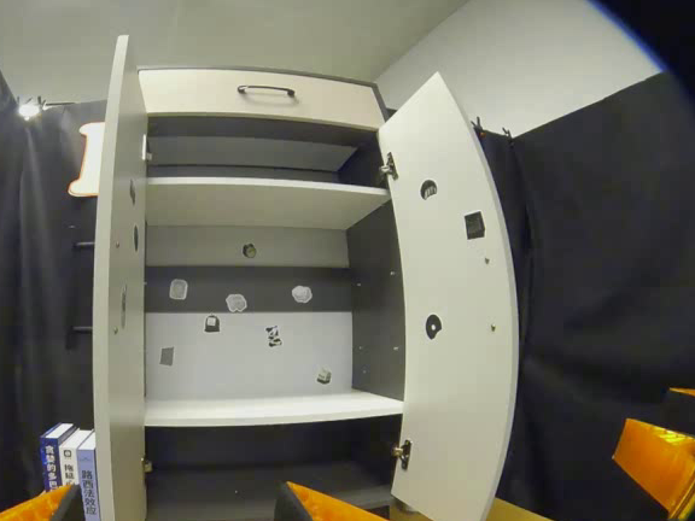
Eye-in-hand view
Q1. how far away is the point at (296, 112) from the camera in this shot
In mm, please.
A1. 639 mm

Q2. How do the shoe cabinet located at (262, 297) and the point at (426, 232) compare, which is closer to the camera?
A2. the point at (426, 232)

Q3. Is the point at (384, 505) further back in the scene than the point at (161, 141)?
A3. no

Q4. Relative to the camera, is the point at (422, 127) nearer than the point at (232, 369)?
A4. yes

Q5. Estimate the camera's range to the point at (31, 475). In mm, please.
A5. 594 mm

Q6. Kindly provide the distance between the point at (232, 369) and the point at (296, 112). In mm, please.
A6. 613 mm

